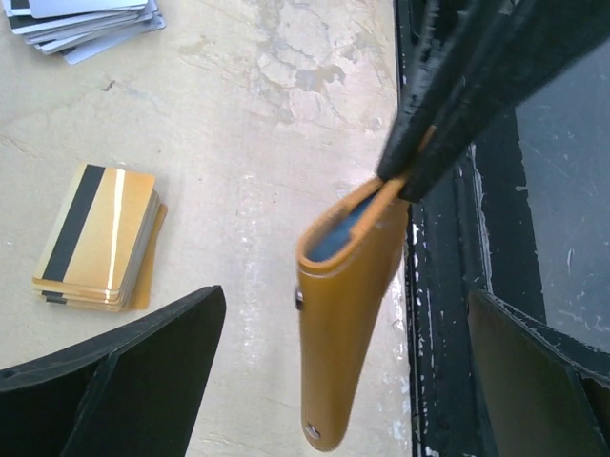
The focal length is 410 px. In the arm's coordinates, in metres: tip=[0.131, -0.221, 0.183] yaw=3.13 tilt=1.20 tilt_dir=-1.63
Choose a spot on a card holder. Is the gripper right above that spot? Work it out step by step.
Card holder: at (352, 242)
Where the gripper would land: (343, 299)
Offset right in the picture ≈ -0.004 m
Offset up in the picture ≈ 0.001 m
Picture right, in the arm's axes = (cos(yaw), sin(yaw)) = (cos(3.13), sin(3.13)) = (-1.000, 0.012)
Picture up, in the arm's axes = (-sin(yaw), cos(yaw)) = (-0.012, -1.000)
Move = offset right × picture right + offset up × picture up = -0.004 × (-1.000, 0.012) + 0.001 × (-0.012, -1.000) = (0.004, -0.001) m
New position = tip + move = (0.131, -0.221) + (0.004, -0.001) = (0.135, -0.222) m
Length of the move = √(0.004² + (-0.001)²) = 0.004 m
Lined up (within 0.02 m)? 0.004 < 0.02, so yes
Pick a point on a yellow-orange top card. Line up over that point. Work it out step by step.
Yellow-orange top card: at (102, 213)
Where the gripper would land: (343, 299)
Offset right in the picture ≈ -0.156 m
Offset up in the picture ≈ 0.081 m
Picture right, in the arm's axes = (cos(yaw), sin(yaw)) = (cos(3.13), sin(3.13)) = (-1.000, 0.012)
Picture up, in the arm's axes = (-sin(yaw), cos(yaw)) = (-0.012, -1.000)
Move = offset right × picture right + offset up × picture up = -0.156 × (-1.000, 0.012) + 0.081 × (-0.012, -1.000) = (0.155, -0.083) m
New position = tip + move = (0.131, -0.221) + (0.155, -0.083) = (0.286, -0.304) m
Length of the move = √(0.155² + (-0.083)²) = 0.176 m
Already lined up (within 0.02 m)? 0.176 ≥ 0.02, so no
